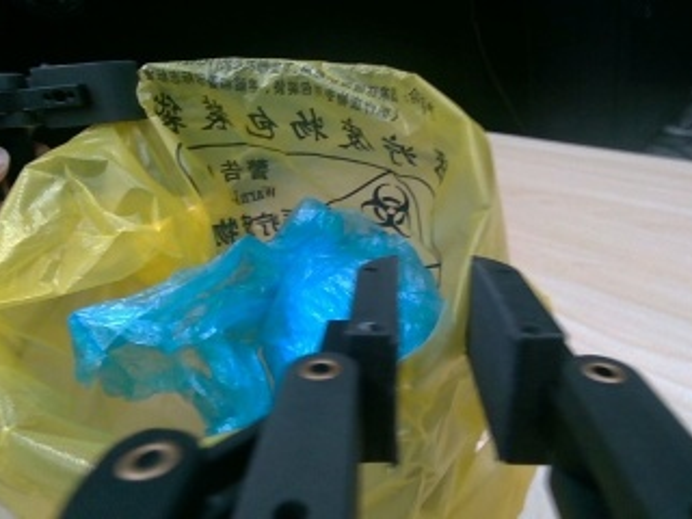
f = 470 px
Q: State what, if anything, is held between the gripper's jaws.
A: Nothing clearly appears to be held between the jaws.
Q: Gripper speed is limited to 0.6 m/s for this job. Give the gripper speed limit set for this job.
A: 0.6 m/s
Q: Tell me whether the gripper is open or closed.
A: The gripper is open.
Q: From the camera, how far is the blue wad near column 256, row 303? (in centimeters)
A: roughly 15.8 centimetres
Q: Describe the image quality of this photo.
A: The photo is low in resolution and somewhat soft, with a very dark background.
